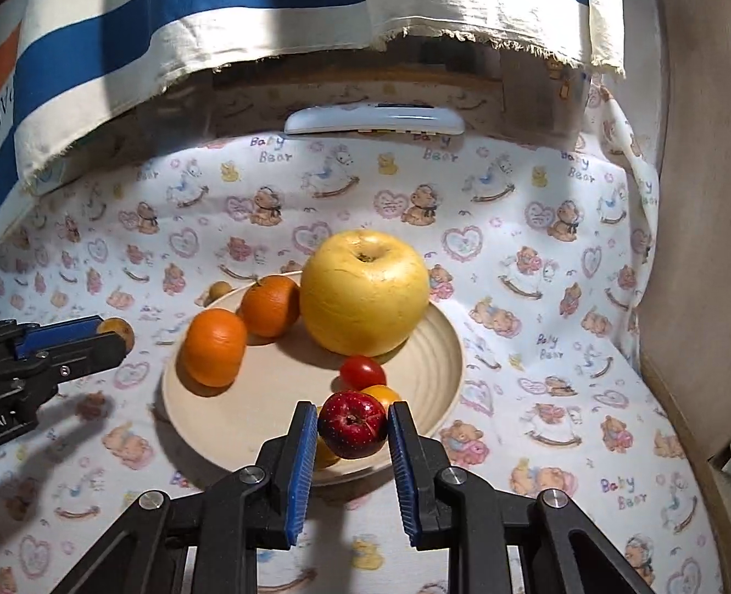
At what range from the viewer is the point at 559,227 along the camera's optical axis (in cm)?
25.8

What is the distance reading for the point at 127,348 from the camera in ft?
0.47

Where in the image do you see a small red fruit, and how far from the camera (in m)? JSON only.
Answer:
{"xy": [353, 425], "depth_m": 0.114}

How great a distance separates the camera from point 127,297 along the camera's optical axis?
12.17 inches

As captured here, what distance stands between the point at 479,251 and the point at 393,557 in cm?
24.3

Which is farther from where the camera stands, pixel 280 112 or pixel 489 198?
pixel 280 112

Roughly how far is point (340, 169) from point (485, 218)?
12.9 cm

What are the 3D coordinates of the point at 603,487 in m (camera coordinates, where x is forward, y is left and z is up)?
(0.145, -0.150, -0.113)

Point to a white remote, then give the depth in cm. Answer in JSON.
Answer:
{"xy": [374, 120], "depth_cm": 22.8}

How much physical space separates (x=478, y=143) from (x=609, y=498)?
0.27 m

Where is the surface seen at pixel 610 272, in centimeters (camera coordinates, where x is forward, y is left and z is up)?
(27.2, -24.5, 3.0)

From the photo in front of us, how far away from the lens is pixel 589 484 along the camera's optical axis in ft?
0.49

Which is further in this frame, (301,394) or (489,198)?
(489,198)

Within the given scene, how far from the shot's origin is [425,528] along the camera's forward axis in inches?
2.37

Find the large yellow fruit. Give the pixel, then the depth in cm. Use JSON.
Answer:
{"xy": [364, 292], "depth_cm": 19.3}

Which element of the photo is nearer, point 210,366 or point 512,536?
point 512,536

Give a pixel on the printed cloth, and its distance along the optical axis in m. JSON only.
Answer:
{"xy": [545, 393], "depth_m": 0.231}

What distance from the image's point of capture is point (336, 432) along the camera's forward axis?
0.11 m

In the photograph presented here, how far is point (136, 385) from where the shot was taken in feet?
0.68

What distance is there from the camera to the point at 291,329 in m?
0.25

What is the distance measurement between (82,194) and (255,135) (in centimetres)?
21.7
